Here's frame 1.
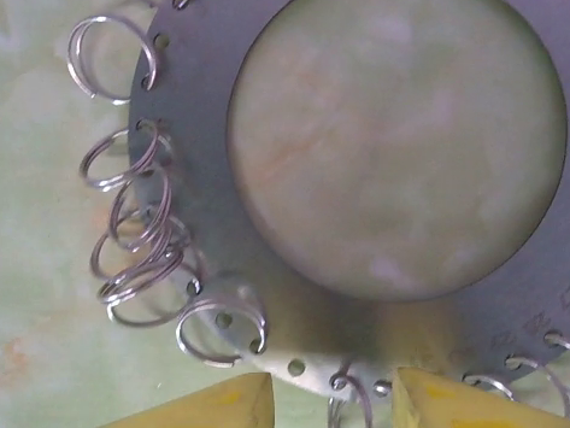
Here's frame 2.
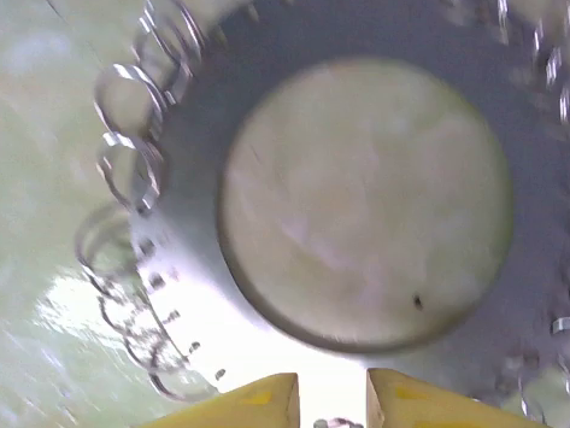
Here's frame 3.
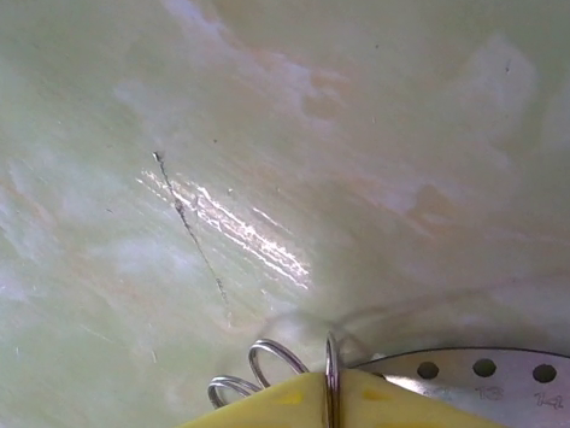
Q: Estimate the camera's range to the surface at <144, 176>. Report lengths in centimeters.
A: 10.8cm
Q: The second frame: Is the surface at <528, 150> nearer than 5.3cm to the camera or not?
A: no
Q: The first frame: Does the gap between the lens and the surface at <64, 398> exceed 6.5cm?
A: yes
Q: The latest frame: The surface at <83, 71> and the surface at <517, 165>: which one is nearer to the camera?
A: the surface at <517, 165>
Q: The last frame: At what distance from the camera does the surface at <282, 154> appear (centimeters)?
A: 9.6cm
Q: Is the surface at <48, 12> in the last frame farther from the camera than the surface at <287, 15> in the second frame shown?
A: no
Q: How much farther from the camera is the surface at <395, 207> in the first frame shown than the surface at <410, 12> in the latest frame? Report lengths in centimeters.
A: 4.1cm
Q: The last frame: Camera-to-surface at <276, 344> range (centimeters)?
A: 11.1cm
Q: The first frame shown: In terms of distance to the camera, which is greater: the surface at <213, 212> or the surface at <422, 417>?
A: the surface at <213, 212>
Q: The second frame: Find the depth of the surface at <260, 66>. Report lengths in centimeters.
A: 14.0cm
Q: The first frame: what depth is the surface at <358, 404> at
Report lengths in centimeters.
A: 12.5cm
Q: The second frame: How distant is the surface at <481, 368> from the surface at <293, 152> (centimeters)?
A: 8.7cm
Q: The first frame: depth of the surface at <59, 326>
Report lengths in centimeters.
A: 13.7cm
